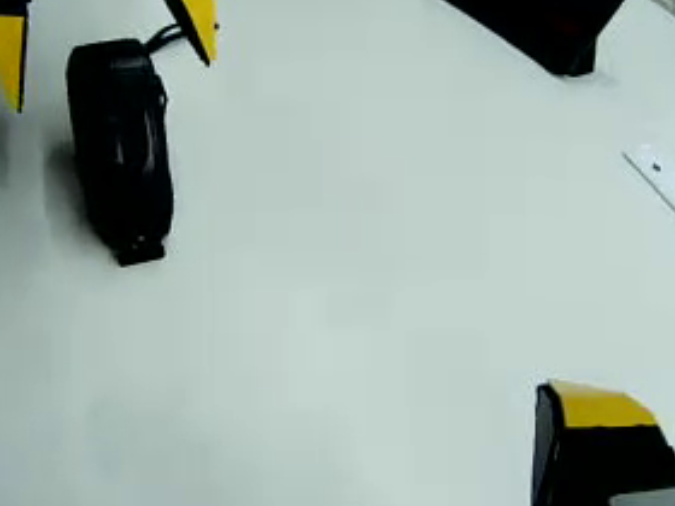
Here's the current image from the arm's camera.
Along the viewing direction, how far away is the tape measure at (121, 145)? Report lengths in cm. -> 20.9
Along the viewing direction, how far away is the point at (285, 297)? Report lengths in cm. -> 24.7
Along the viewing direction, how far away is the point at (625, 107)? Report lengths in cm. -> 45.2
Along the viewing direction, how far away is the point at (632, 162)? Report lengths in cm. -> 38.9
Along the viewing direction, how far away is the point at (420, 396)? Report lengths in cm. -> 22.7
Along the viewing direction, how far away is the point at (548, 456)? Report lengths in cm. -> 9.8
